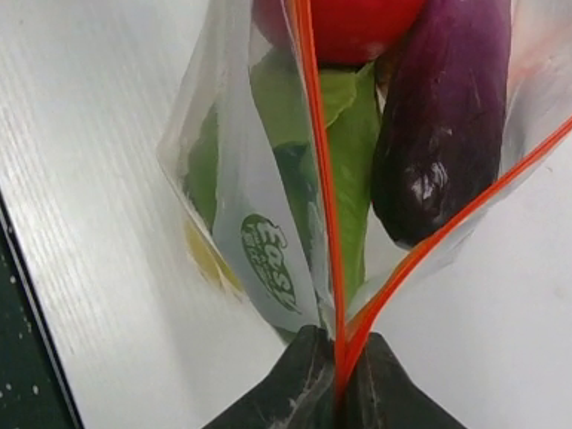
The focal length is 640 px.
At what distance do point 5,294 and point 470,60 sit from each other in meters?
0.263

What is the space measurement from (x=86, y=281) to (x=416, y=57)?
0.726ft

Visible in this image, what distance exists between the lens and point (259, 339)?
14.07 inches

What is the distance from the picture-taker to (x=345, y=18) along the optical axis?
8.24 inches

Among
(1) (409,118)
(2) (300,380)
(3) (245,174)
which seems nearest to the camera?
(2) (300,380)

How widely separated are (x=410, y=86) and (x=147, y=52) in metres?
0.201

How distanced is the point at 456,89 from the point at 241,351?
0.207 m

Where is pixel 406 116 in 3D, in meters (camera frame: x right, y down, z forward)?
(0.039, -0.031, 0.206)

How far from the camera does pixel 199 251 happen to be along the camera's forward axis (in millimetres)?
359

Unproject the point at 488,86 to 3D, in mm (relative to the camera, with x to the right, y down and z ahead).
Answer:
(66, -42, 206)

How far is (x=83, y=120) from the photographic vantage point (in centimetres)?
35.8

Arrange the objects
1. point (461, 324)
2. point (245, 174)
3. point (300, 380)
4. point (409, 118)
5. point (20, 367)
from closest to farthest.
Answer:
point (300, 380) < point (245, 174) < point (409, 118) < point (20, 367) < point (461, 324)

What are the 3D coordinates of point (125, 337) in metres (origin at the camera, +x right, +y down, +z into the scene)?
(-0.085, 0.066, 0.350)

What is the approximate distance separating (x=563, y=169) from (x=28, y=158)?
31.2cm

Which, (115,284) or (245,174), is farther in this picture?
(115,284)

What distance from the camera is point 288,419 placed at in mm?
83

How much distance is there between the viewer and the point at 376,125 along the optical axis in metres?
0.222

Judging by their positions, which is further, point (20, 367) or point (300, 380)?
point (20, 367)

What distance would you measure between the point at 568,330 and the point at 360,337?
1.017ft

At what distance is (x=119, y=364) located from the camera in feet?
1.143

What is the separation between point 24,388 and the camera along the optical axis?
34.1cm

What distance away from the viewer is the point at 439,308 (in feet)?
1.219

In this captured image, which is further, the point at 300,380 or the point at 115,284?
the point at 115,284
